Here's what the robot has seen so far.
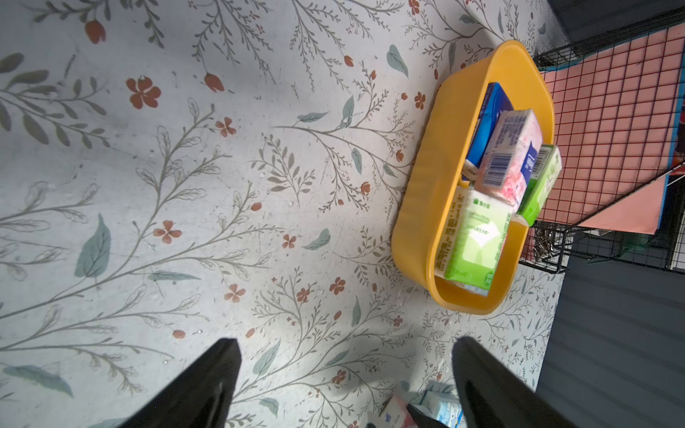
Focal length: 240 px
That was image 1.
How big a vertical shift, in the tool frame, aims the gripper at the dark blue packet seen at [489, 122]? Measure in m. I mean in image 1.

0.059m up

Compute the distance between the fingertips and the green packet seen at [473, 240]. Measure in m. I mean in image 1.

0.145m

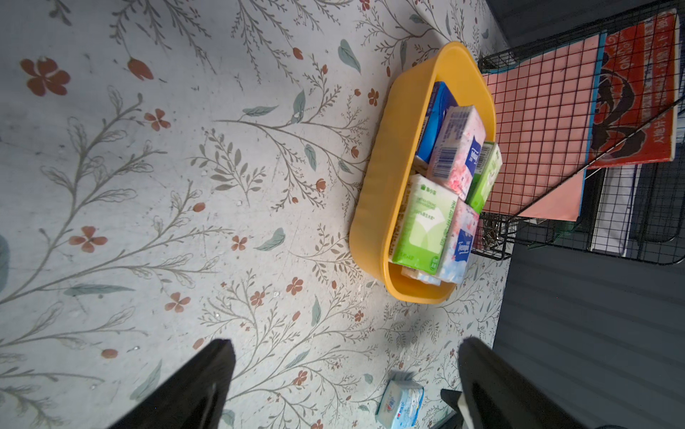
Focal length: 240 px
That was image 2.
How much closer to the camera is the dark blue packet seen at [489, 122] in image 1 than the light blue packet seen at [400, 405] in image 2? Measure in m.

0.103m

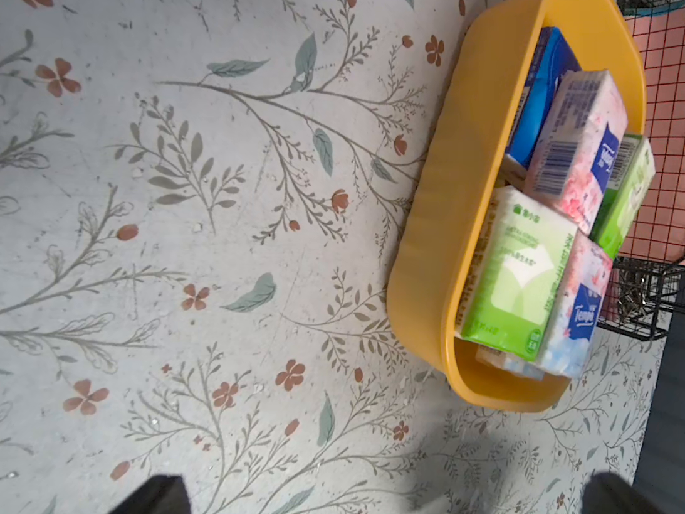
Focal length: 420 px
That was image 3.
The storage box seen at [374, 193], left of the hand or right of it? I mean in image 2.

right

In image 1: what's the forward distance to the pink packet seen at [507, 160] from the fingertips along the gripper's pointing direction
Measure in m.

0.139m

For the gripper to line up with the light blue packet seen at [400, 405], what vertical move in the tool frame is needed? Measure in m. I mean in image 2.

0.271m down

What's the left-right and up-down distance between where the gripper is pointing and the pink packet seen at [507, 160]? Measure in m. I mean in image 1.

0.141m to the right; 0.034m up

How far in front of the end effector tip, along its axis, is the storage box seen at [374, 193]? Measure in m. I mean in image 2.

0.155m

